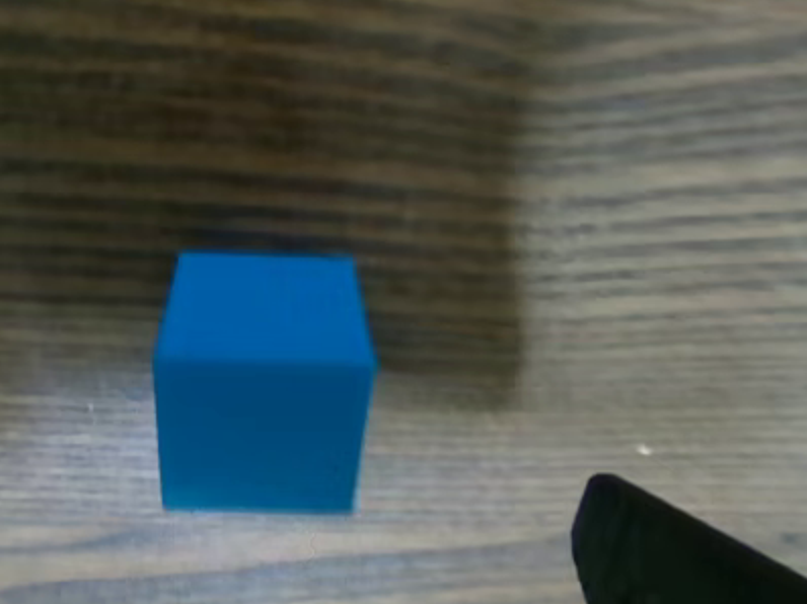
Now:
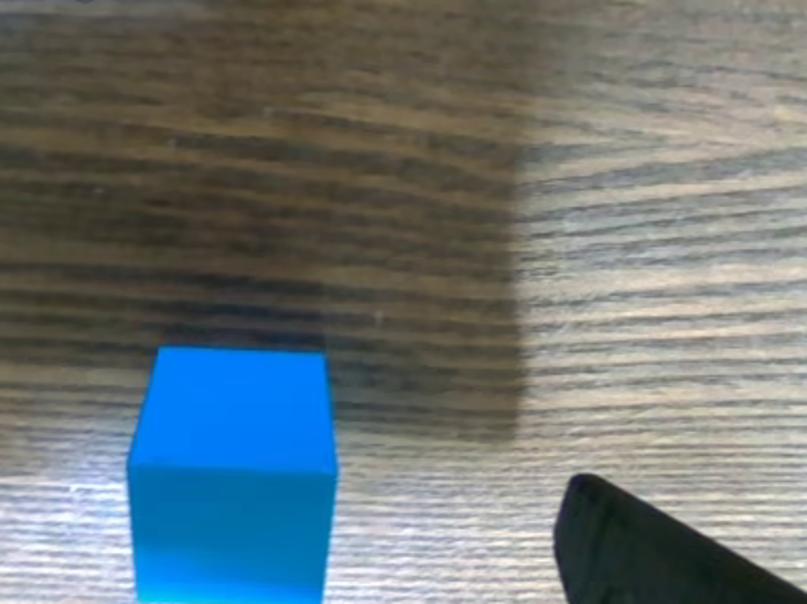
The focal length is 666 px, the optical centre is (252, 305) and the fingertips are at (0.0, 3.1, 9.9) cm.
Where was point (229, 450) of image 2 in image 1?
[259, 346]
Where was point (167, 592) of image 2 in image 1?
[196, 496]
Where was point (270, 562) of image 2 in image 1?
[301, 464]
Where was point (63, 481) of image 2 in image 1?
[81, 400]
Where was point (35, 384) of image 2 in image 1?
[53, 295]
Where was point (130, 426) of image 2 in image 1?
[150, 339]
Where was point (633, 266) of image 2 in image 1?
[677, 160]
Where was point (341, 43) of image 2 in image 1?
out of view
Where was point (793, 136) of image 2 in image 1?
out of view
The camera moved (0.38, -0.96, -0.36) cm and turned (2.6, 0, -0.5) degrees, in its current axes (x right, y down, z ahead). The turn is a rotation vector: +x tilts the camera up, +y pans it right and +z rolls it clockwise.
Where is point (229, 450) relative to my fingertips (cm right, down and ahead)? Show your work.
Same point in image 1: (259, 346)
Lens distortion: small
Corrected for the turn = (259, 346) rotated by (-2.6, 0, 0.5) degrees = (259, 377)
Parallax in y = 377 - 450 = -73 px
Pixels from centre = 377 - 305 = 72 px
Depth = (focal length · move down - pixels from centre · move ahead) / parallax = (666 · (-0.96) - 72 · (-0.36)) / (-73) = (-639.36 - (-25.92)) / (-73) = -613.44 / (-73) = 8.4 cm
Right of the camera = (x - centre x) · depth / focal length = (229 - 252) · 8.4 / 666 = -0.3 cm
Down from the camera = (y - centre y) · depth / focal length = (450 - 305) · 8.4 / 666 = 1.8 cm
From the fingertips = (right, down, depth) - fingertips = (-0.3, 1.8, 8.4) - (0.0, 3.1, 9.9) = (-0.3, -1.3, -1.5) cm
Would the fingertips close on that exact spot? maybe
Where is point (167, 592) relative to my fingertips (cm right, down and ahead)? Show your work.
Same point in image 1: (196, 496)
Lens distortion: small
Corrected for the turn = (196, 496) rotated by (-2.6, 0, 0.5) degrees = (193, 529)
Parallax in y = 529 - 592 = -63 px
Pixels from centre = 529 - 305 = 224 px
Depth = (focal length · move down - pixels from centre · move ahead) / parallax = (666 · (-0.96) - 224 · (-0.36)) / (-63) = (-639.36 - (-80.64)) / (-63) = -558.72 / (-63) = 8.9 cm
Right of the camera = (x - centre x) · depth / focal length = (167 - 252) · 8.9 / 666 = -1.1 cm
Down from the camera = (y - centre y) · depth / focal length = (592 - 305) · 8.9 / 666 = 3.8 cm
From the fingertips = (right, down, depth) - fingertips = (-1.1, 3.8, 8.9) - (0.0, 3.1, 9.9) = (-1.1, 0.7, -1.0) cm
Would the fingertips close on that exact spot? yes
